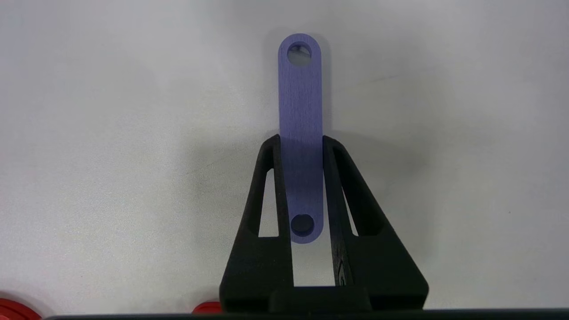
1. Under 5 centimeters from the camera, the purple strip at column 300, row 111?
No.
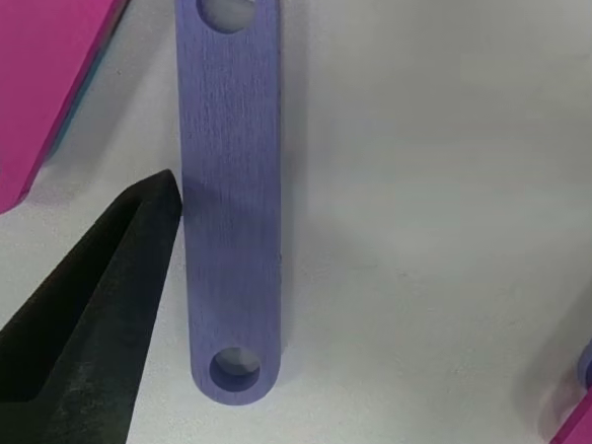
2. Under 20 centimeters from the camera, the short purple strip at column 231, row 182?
Yes.
